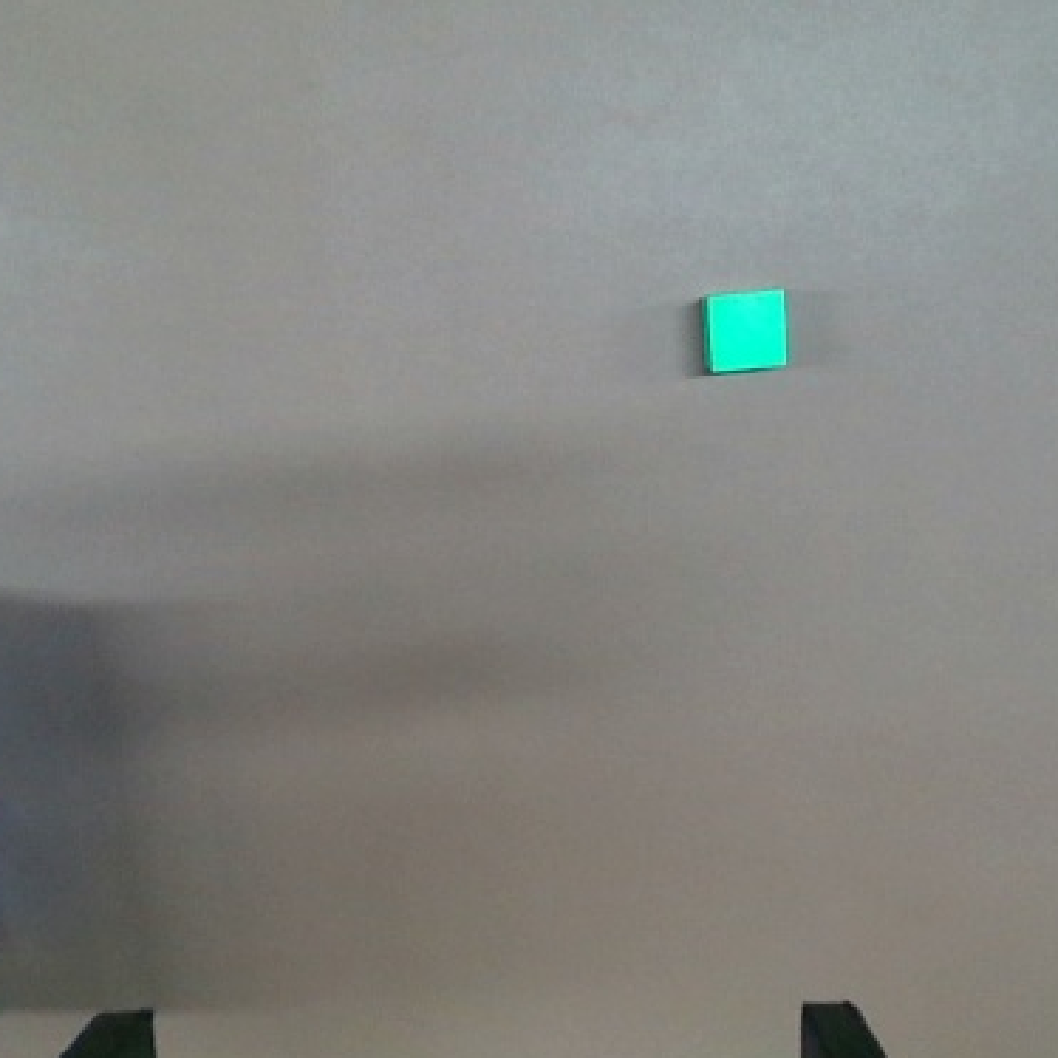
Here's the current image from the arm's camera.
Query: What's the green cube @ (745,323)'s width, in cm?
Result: 3.7
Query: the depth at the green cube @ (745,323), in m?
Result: 0.512
